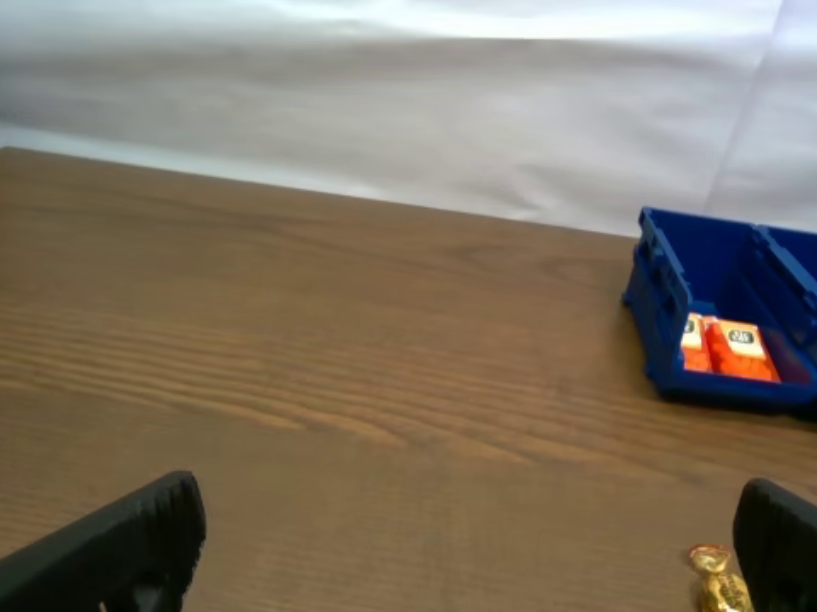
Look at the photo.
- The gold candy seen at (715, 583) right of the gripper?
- yes
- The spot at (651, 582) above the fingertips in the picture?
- no
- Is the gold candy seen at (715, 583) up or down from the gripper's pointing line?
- down
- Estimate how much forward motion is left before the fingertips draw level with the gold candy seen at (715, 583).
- 10.8 cm
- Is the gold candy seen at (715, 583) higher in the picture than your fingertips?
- no
